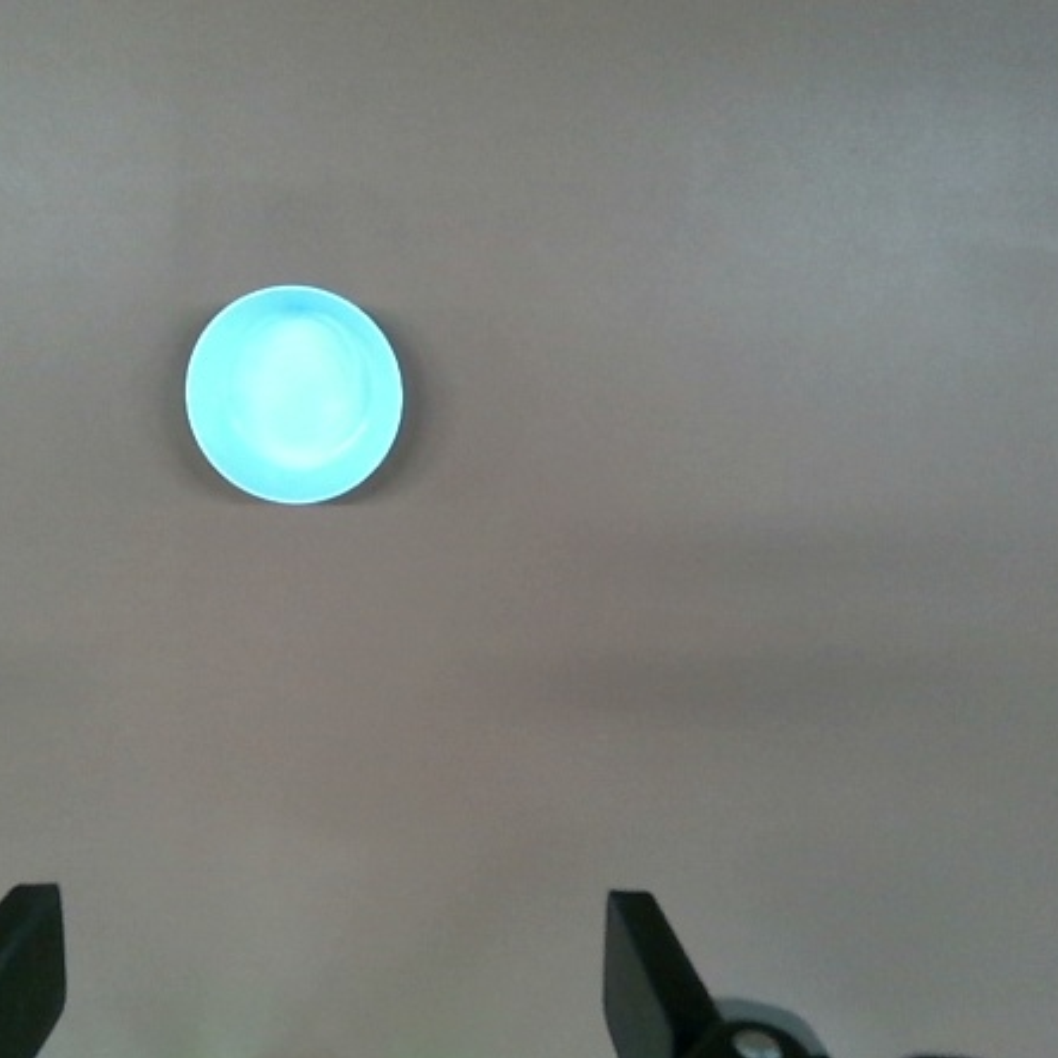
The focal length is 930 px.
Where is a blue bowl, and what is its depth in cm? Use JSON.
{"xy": [296, 396], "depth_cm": 55.3}
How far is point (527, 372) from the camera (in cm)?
55.7
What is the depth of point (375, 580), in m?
0.587
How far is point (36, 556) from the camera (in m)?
0.573
